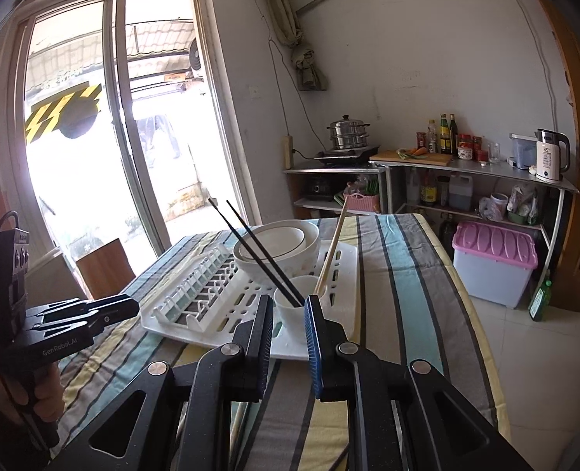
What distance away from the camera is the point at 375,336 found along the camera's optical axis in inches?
10.93

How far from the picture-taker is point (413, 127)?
1331mm

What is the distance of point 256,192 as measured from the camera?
154.2 cm

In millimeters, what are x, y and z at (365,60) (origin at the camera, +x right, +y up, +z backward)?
(543, 1255, -1306)

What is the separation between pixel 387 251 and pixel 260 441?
0.400m

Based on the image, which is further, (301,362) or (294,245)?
(294,245)

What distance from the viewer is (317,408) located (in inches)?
8.01

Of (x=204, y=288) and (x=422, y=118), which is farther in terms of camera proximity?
(x=422, y=118)

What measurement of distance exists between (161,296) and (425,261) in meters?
0.527

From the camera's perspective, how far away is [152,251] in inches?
49.13

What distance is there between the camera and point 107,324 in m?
0.154

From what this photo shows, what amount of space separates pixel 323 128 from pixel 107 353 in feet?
6.335

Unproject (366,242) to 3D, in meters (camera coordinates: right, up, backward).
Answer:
(0.167, -0.014, -0.504)

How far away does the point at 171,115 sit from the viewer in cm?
263.3

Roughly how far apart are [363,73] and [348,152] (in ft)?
2.267

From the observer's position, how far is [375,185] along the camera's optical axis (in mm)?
1317

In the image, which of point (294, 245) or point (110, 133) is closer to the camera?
point (294, 245)

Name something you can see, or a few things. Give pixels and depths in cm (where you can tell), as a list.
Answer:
- pink-lidded box (494, 262)
- green bottle (539, 301)
- cup (294, 313): 26.1 cm
